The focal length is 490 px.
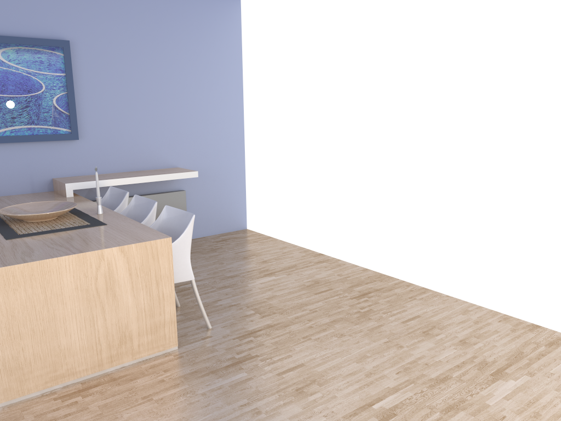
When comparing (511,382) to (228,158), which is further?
(228,158)

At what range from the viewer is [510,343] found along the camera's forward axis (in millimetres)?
3039

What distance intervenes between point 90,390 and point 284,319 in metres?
1.35

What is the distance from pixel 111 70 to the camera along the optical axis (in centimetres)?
478

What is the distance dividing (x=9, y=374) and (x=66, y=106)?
9.22 feet

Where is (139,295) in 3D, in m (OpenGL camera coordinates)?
(-0.82, -0.49, -2.81)

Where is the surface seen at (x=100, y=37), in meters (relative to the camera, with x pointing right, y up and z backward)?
(-1.73, 1.66, -4.67)

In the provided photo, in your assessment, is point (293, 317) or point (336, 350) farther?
point (293, 317)

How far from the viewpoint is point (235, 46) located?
5576mm

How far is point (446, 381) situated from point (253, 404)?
1.05 metres

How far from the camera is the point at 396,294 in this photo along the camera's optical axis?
12.7 ft

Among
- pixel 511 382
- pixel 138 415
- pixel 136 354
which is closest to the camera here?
pixel 138 415

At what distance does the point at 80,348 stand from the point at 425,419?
6.00 feet

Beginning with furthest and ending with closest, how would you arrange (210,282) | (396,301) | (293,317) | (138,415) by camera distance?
(210,282) → (396,301) → (293,317) → (138,415)

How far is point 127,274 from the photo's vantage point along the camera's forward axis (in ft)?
9.01

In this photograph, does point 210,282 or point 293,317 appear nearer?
point 293,317

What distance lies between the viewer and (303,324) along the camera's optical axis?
3341 mm

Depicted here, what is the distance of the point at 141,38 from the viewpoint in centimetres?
491

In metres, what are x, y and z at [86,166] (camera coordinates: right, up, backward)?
(-1.91, 0.43, -4.78)

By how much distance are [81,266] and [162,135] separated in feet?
9.36

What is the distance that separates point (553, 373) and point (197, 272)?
2.88 meters

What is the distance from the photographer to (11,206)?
3456 millimetres

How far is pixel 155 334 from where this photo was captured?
2.91m
